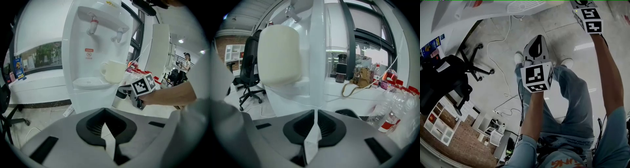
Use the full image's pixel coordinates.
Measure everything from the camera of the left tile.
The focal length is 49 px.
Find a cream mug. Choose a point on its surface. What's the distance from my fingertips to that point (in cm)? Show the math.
Where the fingertips would meet: at (107, 106), depth ≈ 11.0 cm
Cream mug: at (114, 70), depth ≈ 18.7 cm
Ahead = object depth - fingertip depth = 18.7 - 11.0 = 7.7 cm
Right of the fingertips ≈ 3.0 cm
Down from the fingertips ≈ -10.5 cm
Total distance = √(ahead² + right² + down²) = √(7.7² + 3.0² + (-10.5)²) = 13.4 cm
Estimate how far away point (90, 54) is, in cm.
18.3
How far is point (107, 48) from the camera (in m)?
0.197
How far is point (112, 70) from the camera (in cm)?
18.9
